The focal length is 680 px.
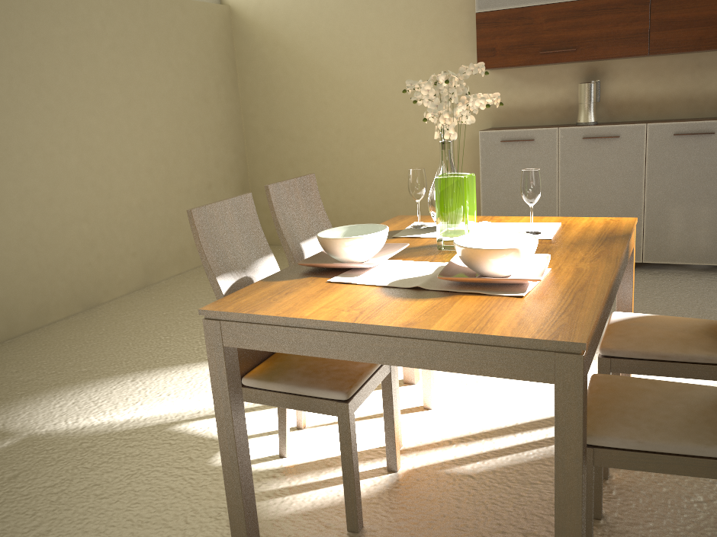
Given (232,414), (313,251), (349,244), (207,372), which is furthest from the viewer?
(207,372)

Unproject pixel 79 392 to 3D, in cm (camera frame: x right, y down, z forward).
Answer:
(-138, 61, 335)

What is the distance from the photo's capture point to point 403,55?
5.50 m

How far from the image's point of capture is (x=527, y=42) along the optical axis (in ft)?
15.5

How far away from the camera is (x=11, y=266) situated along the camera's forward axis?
4.23 metres

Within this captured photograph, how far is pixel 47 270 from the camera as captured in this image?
4.47m

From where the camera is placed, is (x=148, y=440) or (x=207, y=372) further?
(x=207, y=372)

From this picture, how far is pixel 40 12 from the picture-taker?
434cm

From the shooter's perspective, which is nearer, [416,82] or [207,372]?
[416,82]

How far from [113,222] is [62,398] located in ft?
6.45

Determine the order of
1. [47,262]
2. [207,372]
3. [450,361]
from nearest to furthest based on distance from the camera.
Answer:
[450,361] < [207,372] < [47,262]

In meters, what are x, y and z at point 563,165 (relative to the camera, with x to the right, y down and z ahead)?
(1.47, -0.74, 4.84)

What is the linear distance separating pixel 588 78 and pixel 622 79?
23 cm

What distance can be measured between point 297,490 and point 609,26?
3715 mm

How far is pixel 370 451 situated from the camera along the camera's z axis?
259 cm

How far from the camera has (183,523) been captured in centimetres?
222

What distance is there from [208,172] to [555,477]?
4.92 meters

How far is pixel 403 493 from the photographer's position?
2.30 m

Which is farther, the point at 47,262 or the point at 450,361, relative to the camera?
the point at 47,262

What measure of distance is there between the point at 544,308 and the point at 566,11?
11.9 feet

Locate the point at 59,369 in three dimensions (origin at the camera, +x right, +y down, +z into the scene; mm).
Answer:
(-1623, 550, 3675)

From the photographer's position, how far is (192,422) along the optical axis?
9.64 feet

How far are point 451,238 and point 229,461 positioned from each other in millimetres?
1000
